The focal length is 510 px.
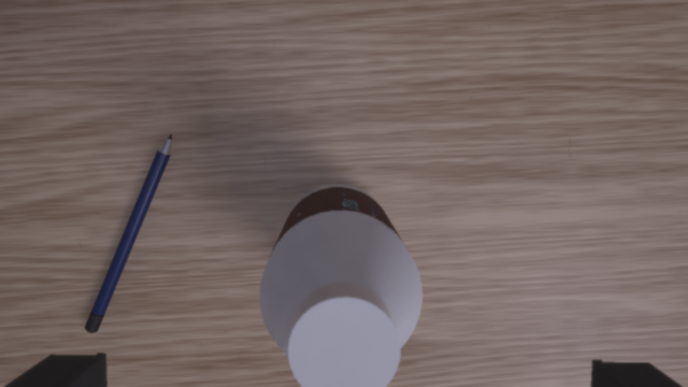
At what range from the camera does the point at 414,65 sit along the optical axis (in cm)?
26.4

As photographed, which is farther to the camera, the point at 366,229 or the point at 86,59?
the point at 86,59

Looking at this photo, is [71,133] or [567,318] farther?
[567,318]

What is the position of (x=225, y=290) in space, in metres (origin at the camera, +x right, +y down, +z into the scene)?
(-0.064, 0.053, 0.278)

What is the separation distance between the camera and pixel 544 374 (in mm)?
289

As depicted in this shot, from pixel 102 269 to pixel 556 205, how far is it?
0.25 meters

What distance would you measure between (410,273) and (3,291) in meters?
0.23

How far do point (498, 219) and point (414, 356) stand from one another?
8.9 centimetres

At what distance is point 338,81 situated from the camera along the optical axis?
26.4cm

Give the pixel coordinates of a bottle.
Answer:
[341,286]

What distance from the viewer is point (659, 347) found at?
0.29 metres

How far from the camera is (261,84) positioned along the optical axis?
26.3 cm

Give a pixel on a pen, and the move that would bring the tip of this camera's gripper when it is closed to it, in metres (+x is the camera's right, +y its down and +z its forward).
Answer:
(129, 237), offset (-0.112, -0.020, 0.149)

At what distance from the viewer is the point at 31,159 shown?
0.27 metres

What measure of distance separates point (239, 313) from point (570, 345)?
185 mm

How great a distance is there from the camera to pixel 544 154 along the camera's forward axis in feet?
0.89

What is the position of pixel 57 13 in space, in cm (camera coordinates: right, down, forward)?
(-14.3, -9.0, 25.6)

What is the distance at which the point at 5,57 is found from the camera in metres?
0.26
